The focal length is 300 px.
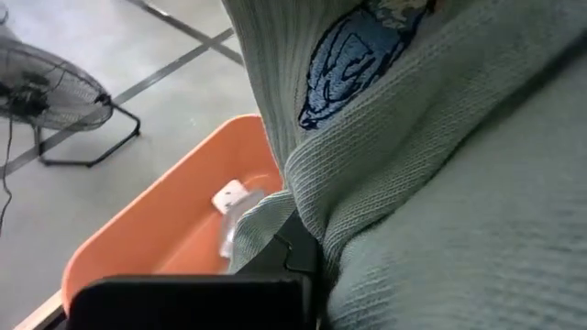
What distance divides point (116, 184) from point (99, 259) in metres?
1.337

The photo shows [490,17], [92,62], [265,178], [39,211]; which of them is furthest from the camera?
[92,62]

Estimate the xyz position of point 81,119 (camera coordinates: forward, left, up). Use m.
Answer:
(1.278, 0.933, 0.207)

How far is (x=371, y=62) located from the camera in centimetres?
7.7

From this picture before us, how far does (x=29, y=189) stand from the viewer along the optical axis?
1.341 m

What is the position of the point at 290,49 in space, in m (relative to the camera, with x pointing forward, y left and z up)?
(0.084, 0.002, 0.034)

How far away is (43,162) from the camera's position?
1.426m

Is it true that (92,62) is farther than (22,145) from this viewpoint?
Yes

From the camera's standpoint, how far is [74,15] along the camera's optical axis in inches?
87.07

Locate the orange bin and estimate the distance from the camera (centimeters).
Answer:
[175, 211], 26.3 centimeters

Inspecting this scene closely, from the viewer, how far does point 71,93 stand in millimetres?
1155

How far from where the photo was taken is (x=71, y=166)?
1.413m

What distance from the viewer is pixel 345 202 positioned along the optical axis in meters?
0.076

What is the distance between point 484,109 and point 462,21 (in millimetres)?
19

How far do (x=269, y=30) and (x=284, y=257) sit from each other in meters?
0.061

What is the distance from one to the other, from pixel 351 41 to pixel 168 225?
0.790 ft

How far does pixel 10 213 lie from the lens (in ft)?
4.169

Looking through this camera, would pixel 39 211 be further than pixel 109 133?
No
